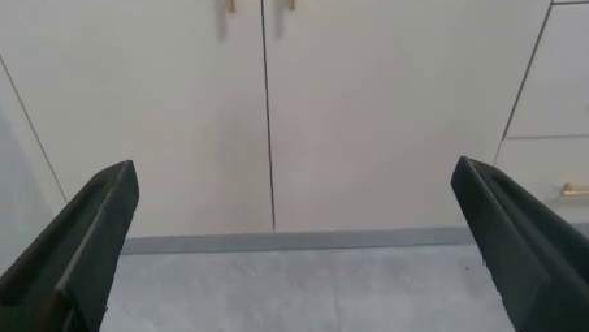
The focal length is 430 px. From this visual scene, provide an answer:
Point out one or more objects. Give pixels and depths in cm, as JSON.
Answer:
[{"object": "double cabinet doors", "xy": [258, 70], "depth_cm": 66.8}]

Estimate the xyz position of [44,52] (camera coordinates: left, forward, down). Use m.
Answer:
(0.376, 0.617, -0.171)

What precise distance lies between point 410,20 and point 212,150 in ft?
1.254

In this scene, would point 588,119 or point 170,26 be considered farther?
point 588,119

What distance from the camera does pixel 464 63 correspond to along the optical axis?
0.681m

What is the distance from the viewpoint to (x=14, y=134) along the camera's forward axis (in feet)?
2.268

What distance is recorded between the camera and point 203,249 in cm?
98.0

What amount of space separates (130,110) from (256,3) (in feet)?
0.887

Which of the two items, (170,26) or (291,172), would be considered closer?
(170,26)

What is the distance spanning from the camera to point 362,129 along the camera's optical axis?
0.747m

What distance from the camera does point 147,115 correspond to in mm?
699

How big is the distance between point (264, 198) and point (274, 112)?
0.643ft

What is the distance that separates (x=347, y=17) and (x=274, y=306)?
57.9cm

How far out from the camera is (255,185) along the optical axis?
2.661 ft

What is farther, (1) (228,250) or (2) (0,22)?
(1) (228,250)

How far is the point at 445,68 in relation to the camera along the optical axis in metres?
0.685

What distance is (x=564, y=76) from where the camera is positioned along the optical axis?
0.711 meters

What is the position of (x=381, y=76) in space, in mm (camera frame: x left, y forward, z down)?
(-137, 686, -141)
